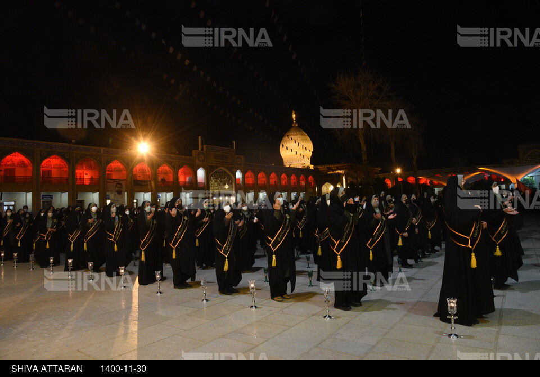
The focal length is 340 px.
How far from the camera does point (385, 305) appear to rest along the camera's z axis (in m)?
5.75

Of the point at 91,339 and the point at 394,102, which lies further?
the point at 394,102

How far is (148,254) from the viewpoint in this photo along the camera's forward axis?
805 cm

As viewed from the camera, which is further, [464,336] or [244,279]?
[244,279]

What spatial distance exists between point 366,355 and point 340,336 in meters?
0.64

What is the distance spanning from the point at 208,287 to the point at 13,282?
525 centimetres

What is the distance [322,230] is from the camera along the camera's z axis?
24.7ft

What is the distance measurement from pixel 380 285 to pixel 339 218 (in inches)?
93.6

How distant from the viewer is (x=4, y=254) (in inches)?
454

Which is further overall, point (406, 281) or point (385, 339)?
point (406, 281)

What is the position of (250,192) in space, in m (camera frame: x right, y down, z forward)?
(-2.38, 0.52, 42.03)

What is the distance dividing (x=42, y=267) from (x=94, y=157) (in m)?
19.2

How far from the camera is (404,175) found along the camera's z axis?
4978 centimetres

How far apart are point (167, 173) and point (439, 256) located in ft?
94.3

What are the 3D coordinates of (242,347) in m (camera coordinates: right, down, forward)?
(-0.34, 1.95, 4.21)

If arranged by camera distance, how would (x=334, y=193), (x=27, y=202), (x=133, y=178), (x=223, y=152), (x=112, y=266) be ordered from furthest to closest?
(x=223, y=152) > (x=133, y=178) > (x=27, y=202) > (x=112, y=266) > (x=334, y=193)

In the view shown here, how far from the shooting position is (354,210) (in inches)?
235

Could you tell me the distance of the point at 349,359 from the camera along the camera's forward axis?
3752 millimetres

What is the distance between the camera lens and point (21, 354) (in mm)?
4211

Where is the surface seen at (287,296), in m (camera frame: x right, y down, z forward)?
(0.32, 2.05, 6.48)

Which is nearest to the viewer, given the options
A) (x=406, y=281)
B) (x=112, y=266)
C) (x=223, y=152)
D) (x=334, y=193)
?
(x=334, y=193)

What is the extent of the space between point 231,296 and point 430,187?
101 ft

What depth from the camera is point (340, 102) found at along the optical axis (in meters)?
25.4
